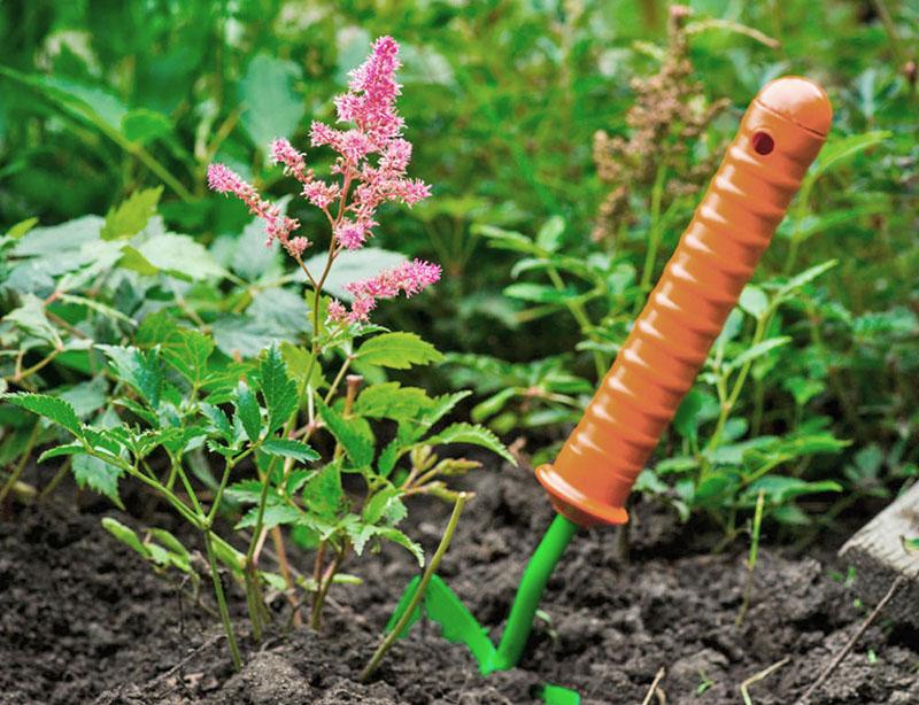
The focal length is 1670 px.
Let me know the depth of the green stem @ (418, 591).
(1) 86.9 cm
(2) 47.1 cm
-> 2
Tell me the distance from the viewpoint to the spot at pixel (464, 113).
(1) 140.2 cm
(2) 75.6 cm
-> 2
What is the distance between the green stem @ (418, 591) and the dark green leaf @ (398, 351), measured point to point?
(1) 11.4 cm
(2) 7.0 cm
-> 2
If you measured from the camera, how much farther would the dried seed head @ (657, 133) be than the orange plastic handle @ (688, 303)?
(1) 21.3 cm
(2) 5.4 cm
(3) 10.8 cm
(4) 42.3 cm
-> 3
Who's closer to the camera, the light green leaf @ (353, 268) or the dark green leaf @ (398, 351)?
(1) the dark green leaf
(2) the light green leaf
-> 1
